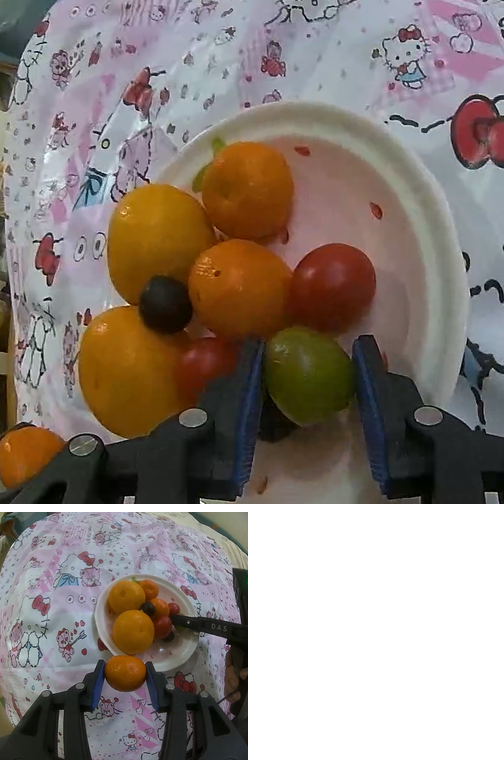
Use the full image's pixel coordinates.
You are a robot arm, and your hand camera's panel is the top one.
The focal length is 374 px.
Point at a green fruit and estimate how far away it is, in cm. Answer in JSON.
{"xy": [308, 375], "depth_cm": 10.8}
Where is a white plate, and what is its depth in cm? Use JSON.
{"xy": [438, 227], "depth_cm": 11.0}
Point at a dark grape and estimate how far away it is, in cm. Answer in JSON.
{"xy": [166, 303], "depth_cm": 13.8}
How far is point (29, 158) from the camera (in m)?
0.350
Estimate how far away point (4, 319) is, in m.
1.351
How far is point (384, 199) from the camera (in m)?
0.136
